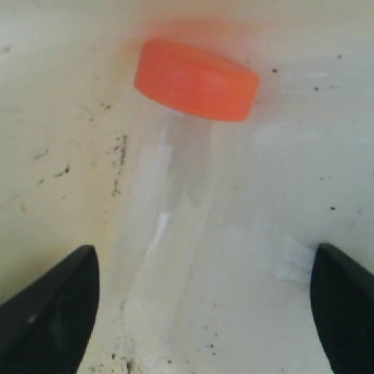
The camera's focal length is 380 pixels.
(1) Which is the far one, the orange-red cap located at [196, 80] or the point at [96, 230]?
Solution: Seen from the camera, of the orange-red cap located at [196, 80] and the point at [96, 230] the further one is the point at [96, 230].
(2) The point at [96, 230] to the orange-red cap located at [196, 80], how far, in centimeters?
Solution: The real-world distance between the point at [96, 230] and the orange-red cap located at [196, 80] is approximately 7.4 cm.
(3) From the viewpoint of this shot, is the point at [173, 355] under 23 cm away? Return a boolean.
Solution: true
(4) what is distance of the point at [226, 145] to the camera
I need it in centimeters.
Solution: The point at [226, 145] has a depth from the camera of 12.2 cm.
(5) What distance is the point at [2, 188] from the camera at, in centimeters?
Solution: The depth of the point at [2, 188] is 10.5 cm.
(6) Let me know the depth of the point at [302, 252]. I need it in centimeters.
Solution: Looking through the camera, the point at [302, 252] is about 12.2 cm away.
